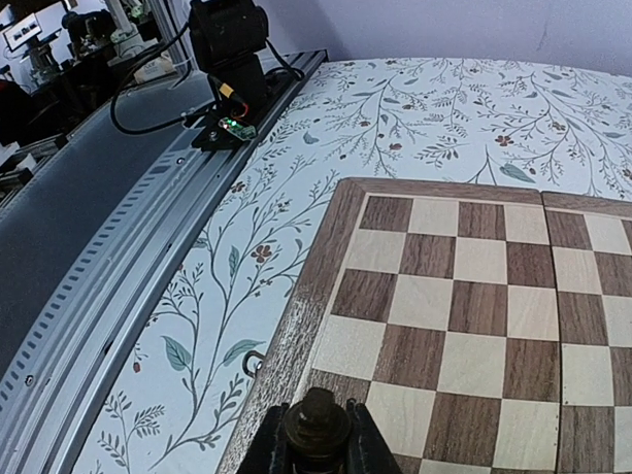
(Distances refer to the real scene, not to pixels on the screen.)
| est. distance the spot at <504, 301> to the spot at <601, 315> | 5.6 centimeters |
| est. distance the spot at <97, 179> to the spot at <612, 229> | 54.9 centimeters |
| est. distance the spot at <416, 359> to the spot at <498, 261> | 7.3 centimeters |
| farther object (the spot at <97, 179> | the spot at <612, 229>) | the spot at <97, 179> |
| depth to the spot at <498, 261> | 17.5 centimeters |
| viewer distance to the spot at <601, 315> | 13.5 centimeters |
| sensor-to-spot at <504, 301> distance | 15.8 centimeters |
